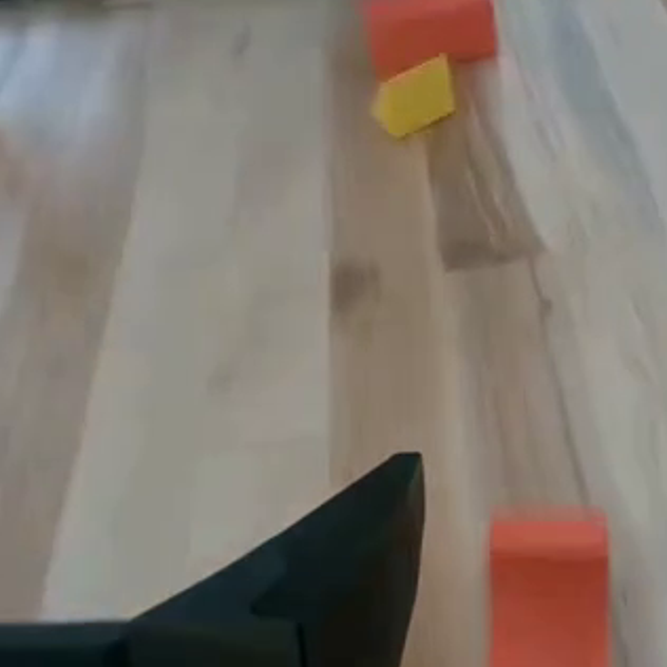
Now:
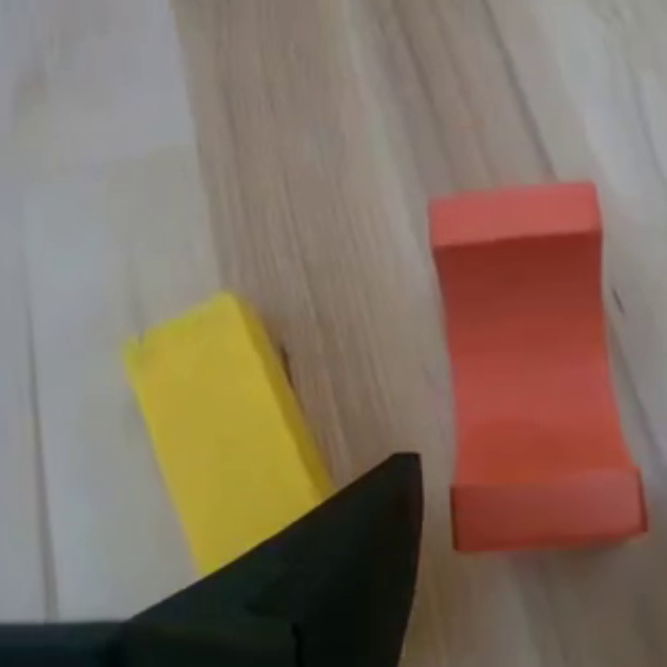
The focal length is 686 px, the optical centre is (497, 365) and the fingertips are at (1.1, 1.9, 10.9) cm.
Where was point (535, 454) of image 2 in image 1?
out of view
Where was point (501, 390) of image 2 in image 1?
out of view
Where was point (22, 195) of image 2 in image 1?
[203, 456]
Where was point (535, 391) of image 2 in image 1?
out of view
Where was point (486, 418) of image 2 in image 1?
out of view
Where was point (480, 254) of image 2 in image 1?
[522, 563]
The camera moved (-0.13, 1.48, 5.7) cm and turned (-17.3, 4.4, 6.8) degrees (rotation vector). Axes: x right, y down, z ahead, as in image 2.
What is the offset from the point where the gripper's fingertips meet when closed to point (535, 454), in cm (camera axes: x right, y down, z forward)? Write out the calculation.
In image 1: out of view, so can't triangulate
Depth ~ 12.3 cm
Right of the camera = (x - centre x) * depth / focal length = (535 - 497) * 12.3 / 686 = 0.7 cm
Down from the camera = (y - centre y) * depth / focal length = (454 - 365) * 12.3 / 686 = 1.6 cm
From the fingertips = (right, down, depth) - fingertips = (0.7, 1.6, 12.3) - (1.1, 1.9, 10.9) = (-0.4, -0.3, 1.4) cm
If I closed now, would that point be between the fingertips? maybe
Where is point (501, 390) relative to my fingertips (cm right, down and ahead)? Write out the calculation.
In image 1: out of view, so can't triangulate
Depth ~ 13.1 cm
Right of the camera = (x - centre x) * depth / focal length = (501 - 497) * 13.1 / 686 = 0.1 cm
Down from the camera = (y - centre y) * depth / focal length = (390 - 365) * 13.1 / 686 = 0.5 cm
From the fingertips = (right, down, depth) - fingertips = (0.1, 0.5, 13.1) - (1.1, 1.9, 10.9) = (-1.0, -1.4, 2.2) cm
If I closed now, would that point be between the fingertips? no
